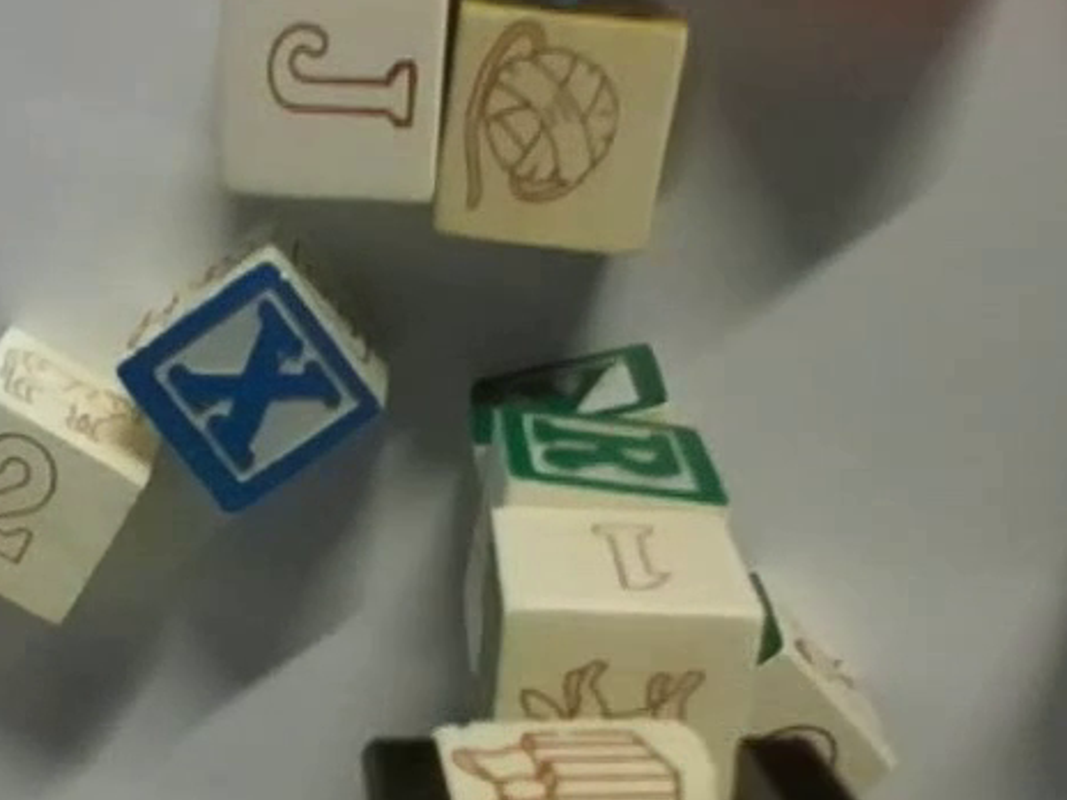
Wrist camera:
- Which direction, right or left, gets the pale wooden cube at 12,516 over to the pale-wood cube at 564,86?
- Right
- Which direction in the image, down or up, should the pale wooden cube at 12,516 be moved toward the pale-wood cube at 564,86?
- Up
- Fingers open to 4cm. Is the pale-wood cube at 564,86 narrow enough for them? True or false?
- True
